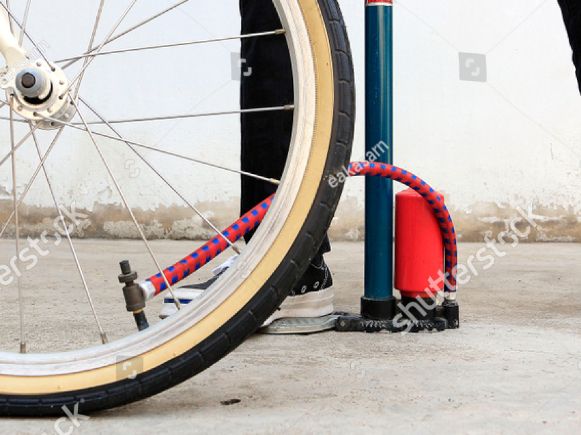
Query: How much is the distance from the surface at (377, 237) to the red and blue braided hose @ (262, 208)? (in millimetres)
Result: 182
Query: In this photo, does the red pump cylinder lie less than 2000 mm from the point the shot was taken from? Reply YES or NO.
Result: YES.
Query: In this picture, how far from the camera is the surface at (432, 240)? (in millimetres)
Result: 1039
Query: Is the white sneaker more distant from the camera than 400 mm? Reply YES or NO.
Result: YES.
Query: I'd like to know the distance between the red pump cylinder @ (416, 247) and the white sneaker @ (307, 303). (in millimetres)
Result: 140
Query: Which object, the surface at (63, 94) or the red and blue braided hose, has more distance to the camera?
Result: red and blue braided hose
